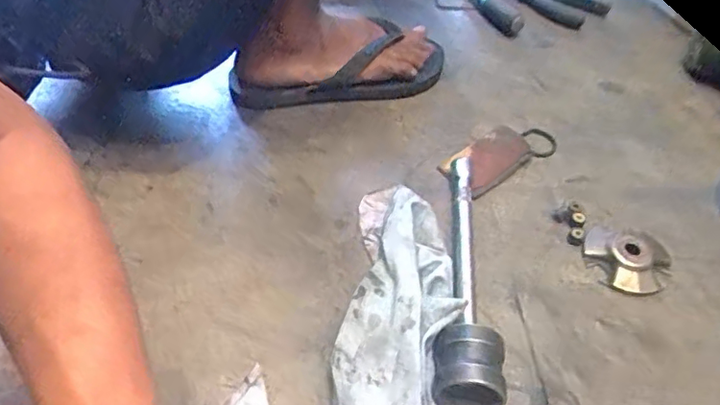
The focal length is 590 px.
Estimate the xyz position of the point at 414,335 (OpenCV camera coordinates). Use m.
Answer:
(0.040, 0.098, 0.434)

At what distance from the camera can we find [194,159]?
2.035ft

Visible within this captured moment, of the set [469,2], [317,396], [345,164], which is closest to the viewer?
[317,396]

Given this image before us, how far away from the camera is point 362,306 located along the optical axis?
0.471 m

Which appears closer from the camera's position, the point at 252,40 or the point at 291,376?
the point at 291,376

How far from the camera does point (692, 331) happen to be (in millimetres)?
489

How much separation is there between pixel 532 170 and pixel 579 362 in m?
0.206

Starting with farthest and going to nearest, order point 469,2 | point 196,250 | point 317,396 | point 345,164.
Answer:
point 469,2
point 345,164
point 196,250
point 317,396

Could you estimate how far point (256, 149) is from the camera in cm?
63.1

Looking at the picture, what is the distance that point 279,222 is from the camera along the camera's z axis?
1.877ft

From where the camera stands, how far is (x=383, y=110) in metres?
0.636

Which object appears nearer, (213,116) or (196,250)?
(196,250)

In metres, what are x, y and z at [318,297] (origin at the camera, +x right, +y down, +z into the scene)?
(-0.036, 0.083, 0.511)

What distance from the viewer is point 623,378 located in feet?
1.501

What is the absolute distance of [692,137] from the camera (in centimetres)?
64.4

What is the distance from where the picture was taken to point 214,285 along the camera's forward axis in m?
0.520

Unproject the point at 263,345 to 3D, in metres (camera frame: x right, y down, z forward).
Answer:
(-0.078, 0.116, 0.478)

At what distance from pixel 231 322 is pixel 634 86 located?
52.0 cm

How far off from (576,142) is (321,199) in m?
0.286

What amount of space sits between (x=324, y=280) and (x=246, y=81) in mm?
275

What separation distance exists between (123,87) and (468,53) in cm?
41.9

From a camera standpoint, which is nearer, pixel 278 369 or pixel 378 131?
pixel 278 369

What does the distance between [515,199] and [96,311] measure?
0.398 m
